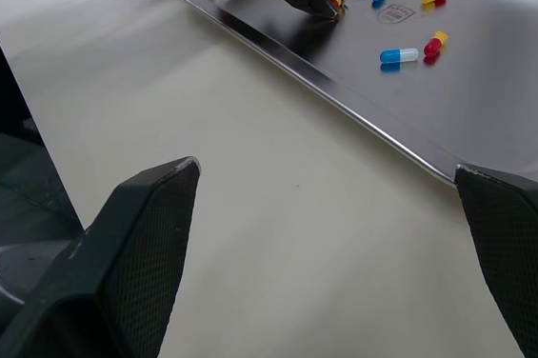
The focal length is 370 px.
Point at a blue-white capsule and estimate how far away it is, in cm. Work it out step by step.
Pixel: (395, 55)
Edge pixels: (380, 57), (418, 54)
Apparent span = √((418 - 380)² + (57 - 54)²) = 38 px
Actual span ≈ 2.2 cm
Distance from the camera = focal length · actual span / apparent span = 370 · 2.2 / 38 = 21.4 cm
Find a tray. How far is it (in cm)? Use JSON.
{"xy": [446, 103], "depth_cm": 19.3}
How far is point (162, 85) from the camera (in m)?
0.253
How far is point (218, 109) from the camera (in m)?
0.226
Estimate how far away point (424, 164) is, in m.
0.149
